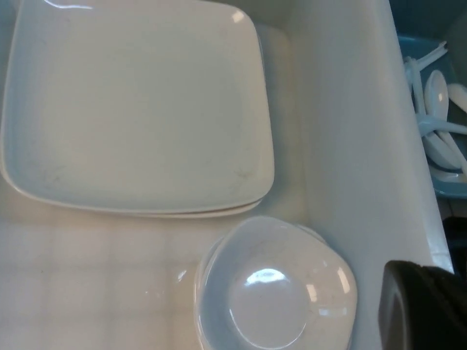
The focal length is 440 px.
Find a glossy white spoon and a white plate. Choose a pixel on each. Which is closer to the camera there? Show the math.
Glossy white spoon: at (463, 97), depth ≈ 56.6 cm
White plate: at (136, 134), depth ≈ 41.0 cm
Compare the depths: 41.0 < 56.6
Answer: white plate
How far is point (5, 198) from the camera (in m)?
0.369
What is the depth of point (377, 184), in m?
0.354
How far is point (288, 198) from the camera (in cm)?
44.9
